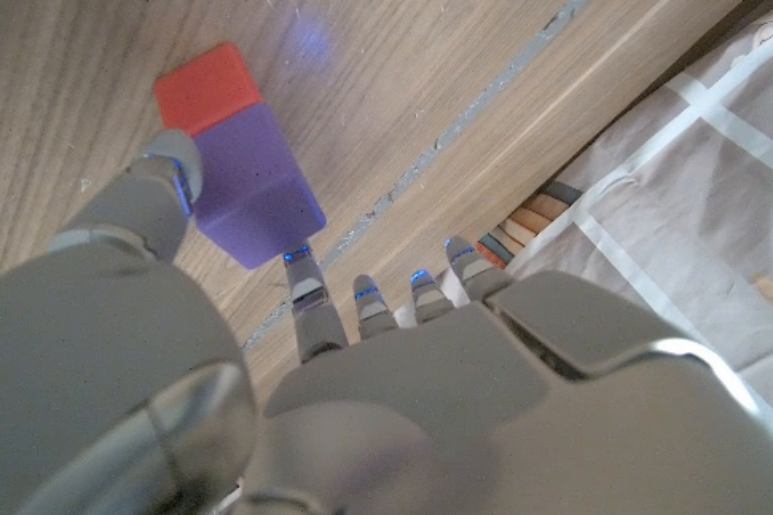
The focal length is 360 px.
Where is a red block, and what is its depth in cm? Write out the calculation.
Location: (207, 91)
Edges: (161, 113), (248, 69)
Span in pixels = √((248 − 161)² + (113 − 69)²) = 97 px
True span ≈ 3.9 cm
Depth = focal length × true span ÷ span in pixels = 360 × 3.9 ÷ 97 = 14.5 cm
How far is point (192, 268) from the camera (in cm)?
27.1
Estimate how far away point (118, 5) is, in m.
0.135
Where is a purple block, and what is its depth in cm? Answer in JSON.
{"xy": [260, 216], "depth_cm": 13.7}
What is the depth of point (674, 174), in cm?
39.2
